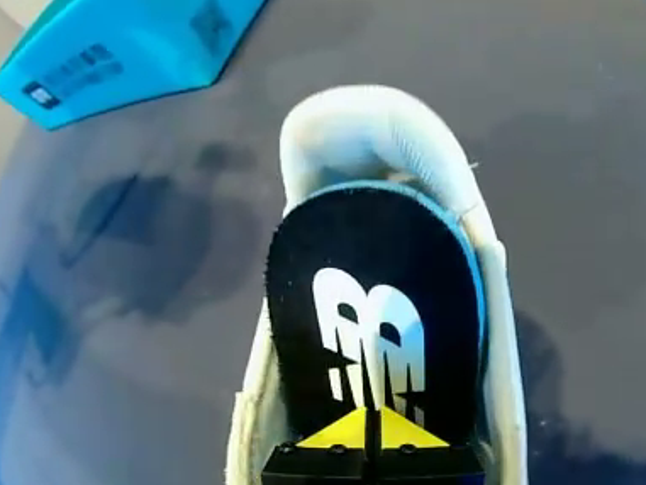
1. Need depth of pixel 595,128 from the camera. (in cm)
Close to 16.9 centimetres.
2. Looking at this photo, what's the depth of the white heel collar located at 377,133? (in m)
Around 0.079 metres.
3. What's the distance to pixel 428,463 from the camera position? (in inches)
Estimated at 2.6 inches.
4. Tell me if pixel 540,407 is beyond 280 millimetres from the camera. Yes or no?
no
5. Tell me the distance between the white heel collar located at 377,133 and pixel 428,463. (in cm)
That's roughly 7.7 centimetres.
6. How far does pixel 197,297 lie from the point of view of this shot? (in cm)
About 21.6 centimetres.
